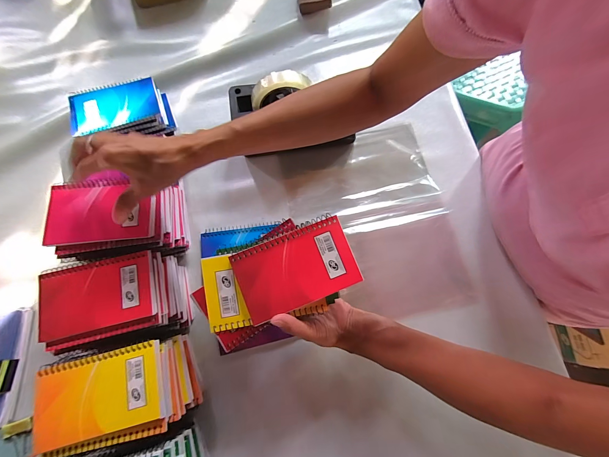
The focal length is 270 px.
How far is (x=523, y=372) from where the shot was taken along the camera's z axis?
268 mm

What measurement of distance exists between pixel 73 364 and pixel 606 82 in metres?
0.531

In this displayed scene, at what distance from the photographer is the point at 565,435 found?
0.240 m

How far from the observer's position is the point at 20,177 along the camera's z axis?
490mm

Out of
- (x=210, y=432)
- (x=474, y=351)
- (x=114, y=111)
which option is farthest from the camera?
(x=114, y=111)

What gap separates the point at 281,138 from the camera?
0.308 metres

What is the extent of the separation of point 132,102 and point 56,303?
0.334m

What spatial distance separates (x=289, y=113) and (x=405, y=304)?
0.317 m

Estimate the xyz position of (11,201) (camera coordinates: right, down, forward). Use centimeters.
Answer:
(-51.0, -4.7, 47.8)

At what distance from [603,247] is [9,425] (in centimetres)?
68.5

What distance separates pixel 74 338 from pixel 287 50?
60.2 cm

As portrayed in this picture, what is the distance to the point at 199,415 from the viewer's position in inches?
14.78

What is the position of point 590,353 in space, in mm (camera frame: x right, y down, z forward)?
(904, 394, 868)

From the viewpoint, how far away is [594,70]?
6.63 inches

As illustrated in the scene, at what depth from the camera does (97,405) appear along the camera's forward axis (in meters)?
0.301

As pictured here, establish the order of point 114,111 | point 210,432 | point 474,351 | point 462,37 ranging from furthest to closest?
point 114,111 → point 210,432 → point 474,351 → point 462,37

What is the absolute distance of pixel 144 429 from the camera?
298mm

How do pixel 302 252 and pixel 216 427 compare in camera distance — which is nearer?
pixel 302 252

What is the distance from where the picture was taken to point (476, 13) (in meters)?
0.198

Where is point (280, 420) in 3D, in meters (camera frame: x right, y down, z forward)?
(-0.032, 0.261, 0.373)

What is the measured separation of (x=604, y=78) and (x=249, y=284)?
0.316m

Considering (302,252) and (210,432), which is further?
(210,432)

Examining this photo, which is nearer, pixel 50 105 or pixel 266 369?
pixel 266 369
